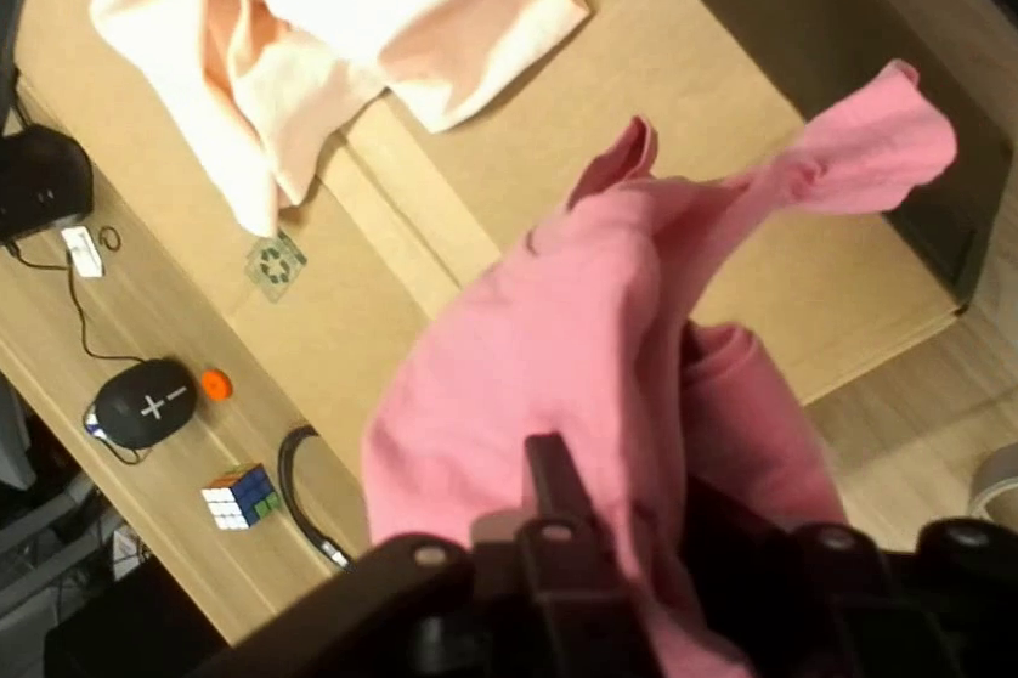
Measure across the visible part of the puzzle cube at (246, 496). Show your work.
Real size ≈ 8.4 cm
Opposite edges: (212, 515), (272, 483)
Size in pixels = √((272 - 212)² + (515 - 483)²) = 68 px
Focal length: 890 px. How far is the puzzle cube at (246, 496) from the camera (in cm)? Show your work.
Distance = focal length · real size / size in pixels = 890 · 8.4 / 68 = 109.9 cm
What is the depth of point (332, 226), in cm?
50.3
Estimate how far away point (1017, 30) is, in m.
0.51
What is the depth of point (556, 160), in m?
0.41
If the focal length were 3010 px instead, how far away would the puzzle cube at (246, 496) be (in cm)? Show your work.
Distance = focal length · real size / size in pixels = 3010 · 8.4 / 68 = 371.8 cm
